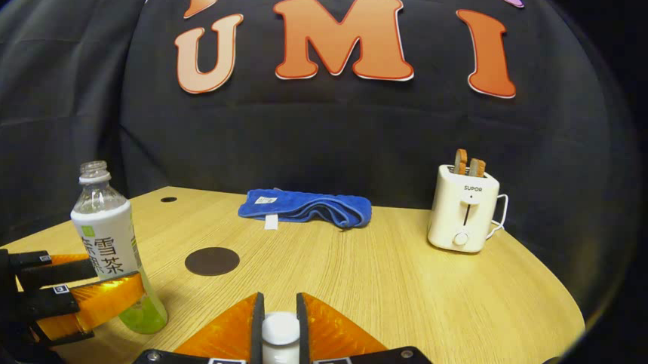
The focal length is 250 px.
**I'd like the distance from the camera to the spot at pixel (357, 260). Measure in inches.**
It's about 15.4 in away.

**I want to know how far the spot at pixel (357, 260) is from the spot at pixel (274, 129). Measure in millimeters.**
It comes to 448 mm.

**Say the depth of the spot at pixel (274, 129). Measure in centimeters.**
Maybe 64.1 cm.

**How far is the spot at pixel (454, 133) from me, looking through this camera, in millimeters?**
About 525 mm from the camera.

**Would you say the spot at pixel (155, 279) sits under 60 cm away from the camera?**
Yes

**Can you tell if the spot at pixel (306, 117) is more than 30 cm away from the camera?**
Yes

